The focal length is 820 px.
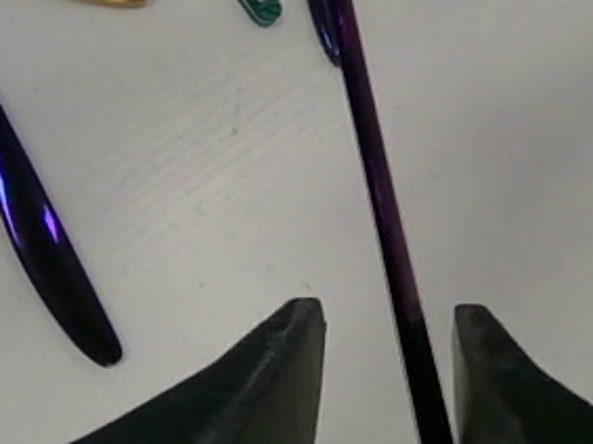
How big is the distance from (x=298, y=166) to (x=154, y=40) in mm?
74

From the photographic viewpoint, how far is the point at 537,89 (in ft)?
1.294

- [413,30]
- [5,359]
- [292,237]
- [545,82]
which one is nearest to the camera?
[5,359]

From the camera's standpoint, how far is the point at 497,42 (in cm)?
39.0

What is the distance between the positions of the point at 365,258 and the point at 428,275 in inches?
1.23

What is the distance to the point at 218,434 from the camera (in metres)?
0.086

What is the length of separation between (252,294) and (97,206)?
6.6 centimetres

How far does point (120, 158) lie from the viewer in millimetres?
316

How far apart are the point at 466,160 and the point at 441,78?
0.130 feet

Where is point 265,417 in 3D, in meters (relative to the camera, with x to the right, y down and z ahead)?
(-0.003, 0.022, 0.094)

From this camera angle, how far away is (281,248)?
1.094 feet

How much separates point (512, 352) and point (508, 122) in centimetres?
29.0

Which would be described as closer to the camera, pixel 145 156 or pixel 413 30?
pixel 145 156

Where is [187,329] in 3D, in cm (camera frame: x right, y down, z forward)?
(-4.0, 4.0, 31.5)

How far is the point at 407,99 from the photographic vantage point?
14.40 inches

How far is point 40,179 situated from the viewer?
305 millimetres

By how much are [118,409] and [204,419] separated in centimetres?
22.2

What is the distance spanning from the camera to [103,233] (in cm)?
31.0

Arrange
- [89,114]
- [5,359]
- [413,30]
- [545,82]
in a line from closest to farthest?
[5,359] → [89,114] → [413,30] → [545,82]

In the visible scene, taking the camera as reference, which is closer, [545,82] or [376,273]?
[376,273]

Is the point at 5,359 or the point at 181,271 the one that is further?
the point at 181,271

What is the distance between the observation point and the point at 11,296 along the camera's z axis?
0.295 metres

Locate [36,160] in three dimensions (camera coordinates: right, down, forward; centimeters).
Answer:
(-9.1, -2.2, 30.5)
